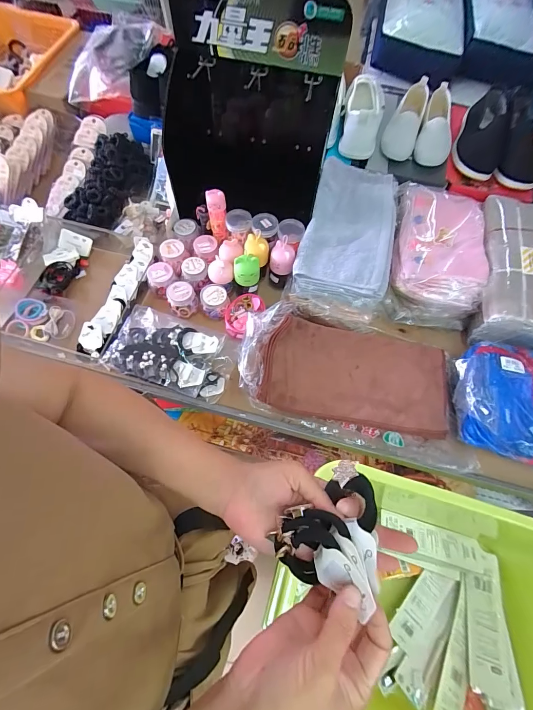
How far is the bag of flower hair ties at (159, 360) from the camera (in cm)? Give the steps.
Edge pixels: (115, 334), (229, 376)
Physical size across the line of sight ~ 23.2 cm
Size in the image = sqrt((229 - 115)**2 + (376 - 334)**2) = 121 px
Focal length ~ 320 px
Depth = focal length * physical size / size in the image = 320 * 23.2 / 121 = 61.4 cm
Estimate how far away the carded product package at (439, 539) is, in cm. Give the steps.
Edge pixels: (382, 524), (498, 563)
Physical size across the line of sight ~ 27.5 cm
Size in the image = sqrt((498 - 382)**2 + (563 - 524)**2) = 122 px
Depth = focal length * physical size / size in the image = 320 * 27.5 / 122 = 72.1 cm
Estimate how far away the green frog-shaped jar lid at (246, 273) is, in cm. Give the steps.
Edge pixels: (248, 254), (248, 288)
Physical size across the line of sight ~ 6.8 cm
Size in the image = 288 - 254 = 34 px
Depth = focal length * physical size / size in the image = 320 * 6.8 / 34 = 64.0 cm
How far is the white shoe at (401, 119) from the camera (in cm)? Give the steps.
Edge pixels: (423, 76), (398, 162)
Physical size across the line of sight ~ 21.3 cm
Size in the image = sqrt((423 - 398)**2 + (162 - 76)**2) = 90 px
Depth = focal length * physical size / size in the image = 320 * 21.3 / 90 = 75.7 cm
